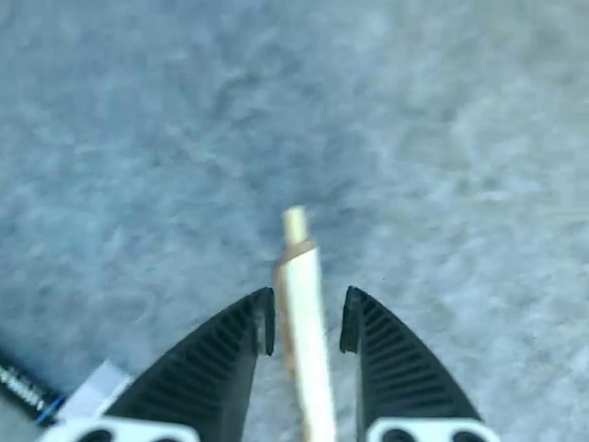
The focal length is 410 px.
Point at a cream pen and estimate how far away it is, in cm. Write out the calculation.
Position in the image: (300, 284)
Endpoints: (279, 327), (324, 322)
Size in pixels = √((324 − 279)² + (327 − 322)²) = 45 px
Physical size ≈ 1.5 cm
Depth = focal length × physical size ÷ size in pixels = 410 × 1.5 ÷ 45 = 13.7 cm
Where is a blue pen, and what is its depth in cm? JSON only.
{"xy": [24, 394], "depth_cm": 13.6}
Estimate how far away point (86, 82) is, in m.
0.130
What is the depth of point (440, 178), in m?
0.133
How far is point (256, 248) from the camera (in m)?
0.137
